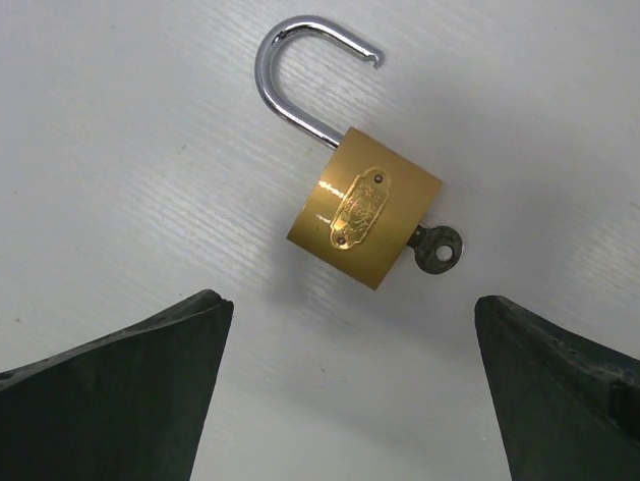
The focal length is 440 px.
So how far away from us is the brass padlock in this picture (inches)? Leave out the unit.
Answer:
6.1
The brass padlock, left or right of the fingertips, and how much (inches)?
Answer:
right: 0.3
